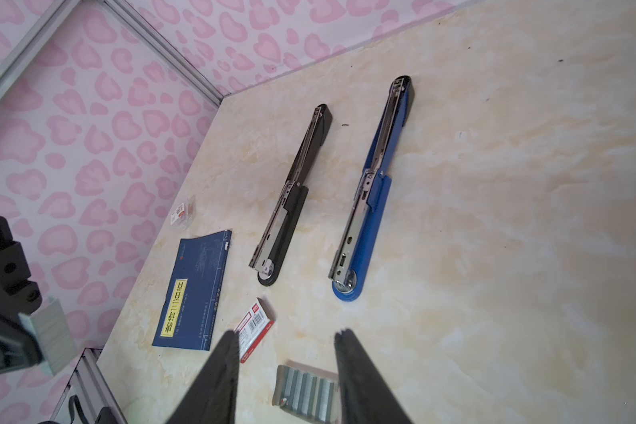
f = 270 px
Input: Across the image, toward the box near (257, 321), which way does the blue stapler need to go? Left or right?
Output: left
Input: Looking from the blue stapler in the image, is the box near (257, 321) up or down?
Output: down
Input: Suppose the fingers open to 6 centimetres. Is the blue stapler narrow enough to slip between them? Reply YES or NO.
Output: YES
